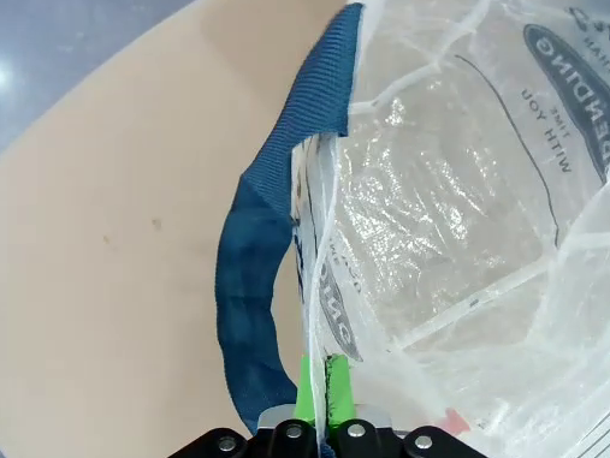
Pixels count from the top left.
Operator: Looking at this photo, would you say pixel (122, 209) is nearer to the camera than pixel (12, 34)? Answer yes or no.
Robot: Yes.
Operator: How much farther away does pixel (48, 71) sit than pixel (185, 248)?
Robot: 0.84 m.
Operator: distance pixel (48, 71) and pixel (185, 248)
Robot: 1.27 m.
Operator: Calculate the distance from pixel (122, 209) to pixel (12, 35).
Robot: 1.43 m.
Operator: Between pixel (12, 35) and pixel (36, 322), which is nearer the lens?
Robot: Pixel (36, 322).
